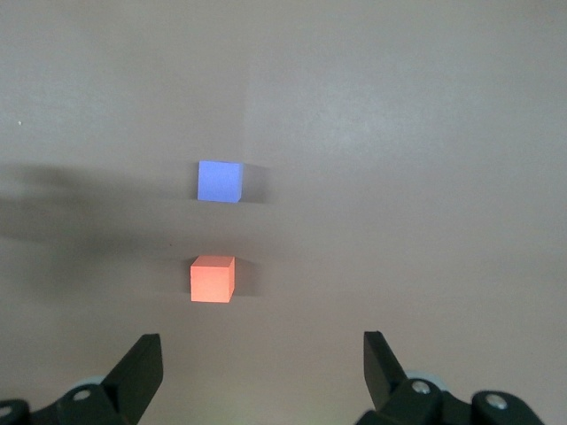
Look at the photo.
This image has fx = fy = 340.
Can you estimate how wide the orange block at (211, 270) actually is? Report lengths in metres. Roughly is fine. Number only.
0.07
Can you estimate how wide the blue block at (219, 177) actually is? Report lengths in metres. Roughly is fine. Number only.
0.06
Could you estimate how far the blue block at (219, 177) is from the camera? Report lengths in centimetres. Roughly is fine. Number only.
51
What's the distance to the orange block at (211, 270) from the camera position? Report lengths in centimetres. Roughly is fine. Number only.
55
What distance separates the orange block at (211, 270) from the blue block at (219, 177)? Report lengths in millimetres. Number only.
150
